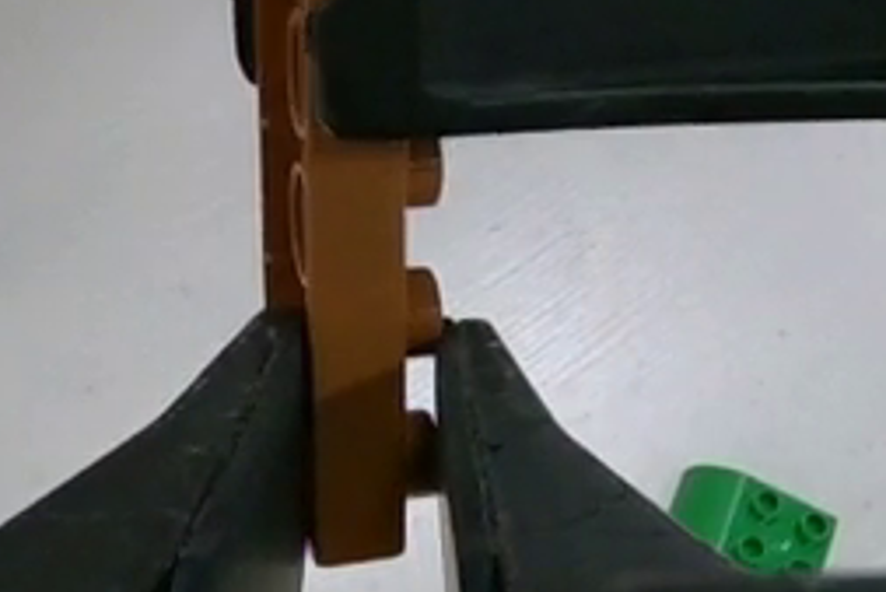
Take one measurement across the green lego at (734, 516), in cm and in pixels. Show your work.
True span ≈ 5.0 cm
Edges: (676, 488), (824, 559)
Span in the image = √((824 − 676)² + (559 − 488)²) = 164 px
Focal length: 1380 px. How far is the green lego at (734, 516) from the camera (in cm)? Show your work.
Depth = focal length × true span / span in the image = 1380 × 5.0 / 164 = 42.1 cm
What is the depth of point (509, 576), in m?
0.078
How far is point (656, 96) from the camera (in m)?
0.120
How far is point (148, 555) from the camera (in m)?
0.083
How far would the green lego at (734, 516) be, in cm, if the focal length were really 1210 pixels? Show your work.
Depth = focal length × true span / span in the image = 1210 × 5.0 / 164 = 36.9 cm
